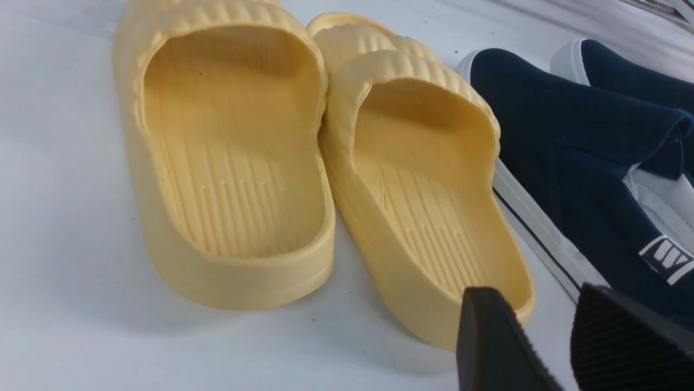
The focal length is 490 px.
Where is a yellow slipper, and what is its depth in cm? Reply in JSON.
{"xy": [220, 68], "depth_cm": 27.9}
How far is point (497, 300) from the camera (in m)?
0.107
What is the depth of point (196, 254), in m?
0.181
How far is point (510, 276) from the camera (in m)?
0.241
